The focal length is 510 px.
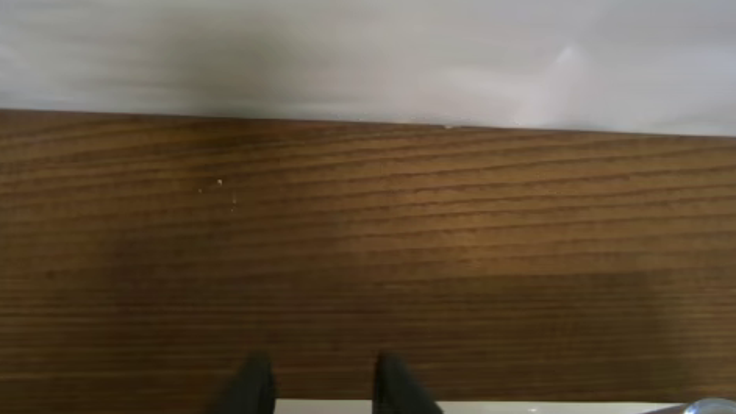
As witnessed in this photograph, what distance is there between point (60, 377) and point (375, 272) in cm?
13.5

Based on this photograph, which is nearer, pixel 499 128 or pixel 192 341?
pixel 192 341

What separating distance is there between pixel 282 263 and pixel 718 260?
209 mm

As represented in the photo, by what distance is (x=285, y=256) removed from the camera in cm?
22.4

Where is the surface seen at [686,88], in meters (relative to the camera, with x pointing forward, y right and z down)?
(0.255, 0.153, -0.057)

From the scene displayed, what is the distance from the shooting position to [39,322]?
0.640 feet

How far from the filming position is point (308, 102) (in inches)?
9.71

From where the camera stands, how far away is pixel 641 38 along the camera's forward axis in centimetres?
22.2

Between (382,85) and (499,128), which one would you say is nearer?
(382,85)

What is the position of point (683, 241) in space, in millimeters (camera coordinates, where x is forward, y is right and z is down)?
(261, 153, 17)

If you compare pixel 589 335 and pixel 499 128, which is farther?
pixel 499 128

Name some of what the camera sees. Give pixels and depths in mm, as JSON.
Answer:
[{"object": "pale backdrop", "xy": [330, 7], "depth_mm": 195}]

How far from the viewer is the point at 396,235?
237 mm

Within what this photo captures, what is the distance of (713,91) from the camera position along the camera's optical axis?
0.258 meters

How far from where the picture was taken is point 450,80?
23.9 cm

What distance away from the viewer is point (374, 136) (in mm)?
259

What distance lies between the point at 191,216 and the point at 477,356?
139 millimetres

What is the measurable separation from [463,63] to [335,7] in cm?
6.6
